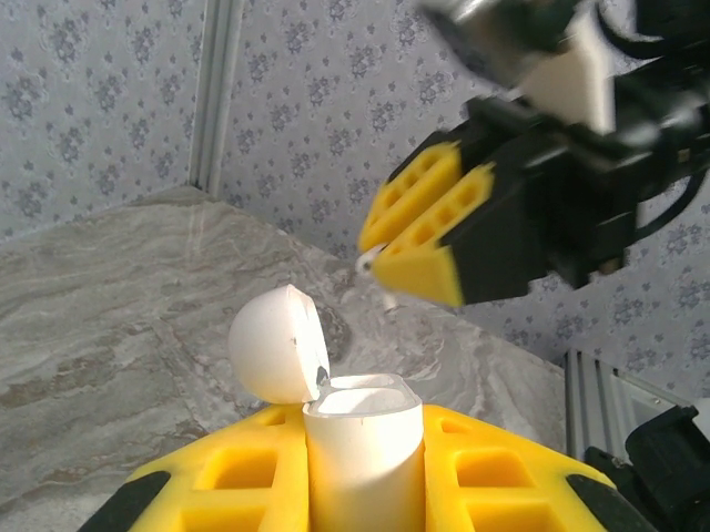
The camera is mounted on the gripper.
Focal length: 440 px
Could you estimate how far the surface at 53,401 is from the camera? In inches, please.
14.9 inches
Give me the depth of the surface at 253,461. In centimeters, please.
7.0 centimeters
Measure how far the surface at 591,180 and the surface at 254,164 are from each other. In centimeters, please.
72.2 centimeters
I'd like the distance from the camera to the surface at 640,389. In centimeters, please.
66.4 centimeters
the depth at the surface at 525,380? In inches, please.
23.6 inches
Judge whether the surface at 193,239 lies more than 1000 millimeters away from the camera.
no
